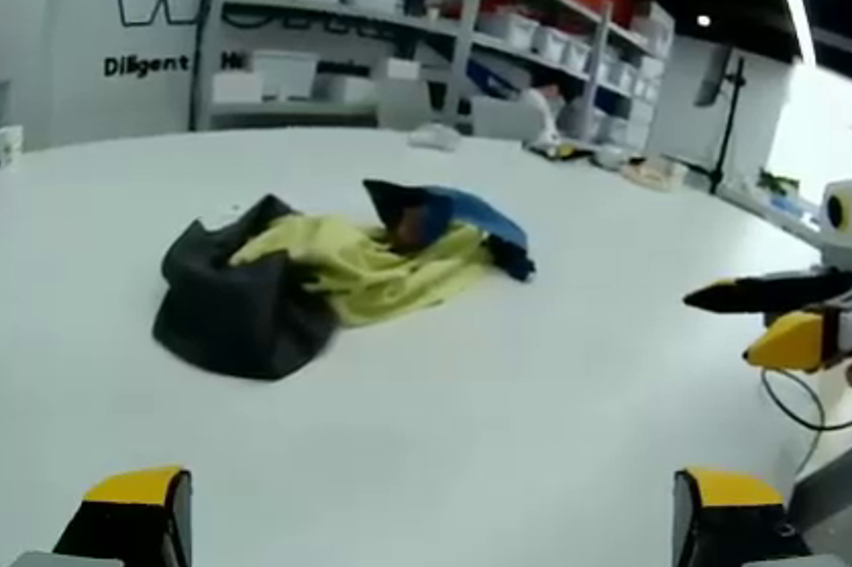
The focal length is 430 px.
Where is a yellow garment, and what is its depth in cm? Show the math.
Location: (371, 284)
Edges: (356, 326), (362, 230)
Size in pixels = √((362 - 356)² + (326 - 230)²) = 96 px
True size ≈ 7.7 cm
Distance from the camera = focal length × true size / size in pixels = 430 × 7.7 / 96 = 34.5 cm
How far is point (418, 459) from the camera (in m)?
0.218
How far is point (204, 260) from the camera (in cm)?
29.5
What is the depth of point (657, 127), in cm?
489.3
